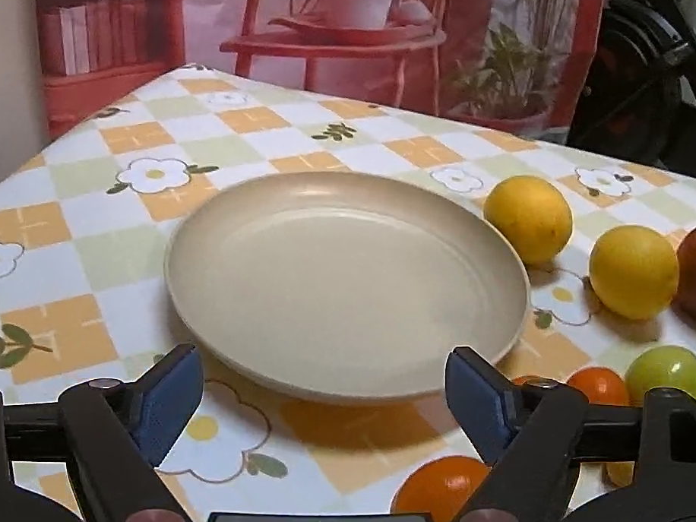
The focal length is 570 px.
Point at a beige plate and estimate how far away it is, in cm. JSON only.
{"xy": [345, 276], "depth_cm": 32.4}
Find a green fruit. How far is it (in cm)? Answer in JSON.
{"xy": [665, 372], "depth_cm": 22.2}
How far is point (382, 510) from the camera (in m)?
0.21
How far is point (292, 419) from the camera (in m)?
0.24
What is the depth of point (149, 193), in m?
0.39
